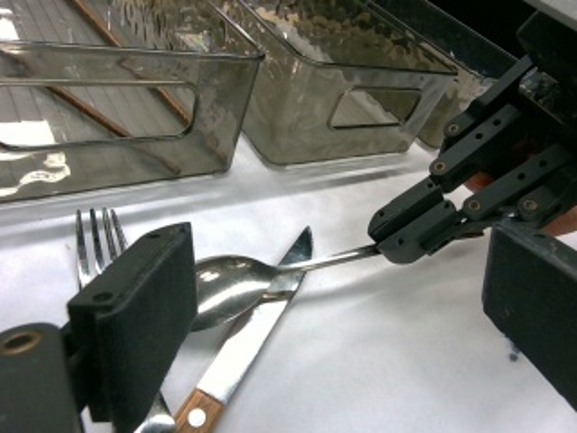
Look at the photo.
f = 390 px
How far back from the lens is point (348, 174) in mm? roughly 289 mm
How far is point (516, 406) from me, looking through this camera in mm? roughly 184 mm
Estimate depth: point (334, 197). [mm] roughly 262 mm
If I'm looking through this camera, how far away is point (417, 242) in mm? roughly 182 mm
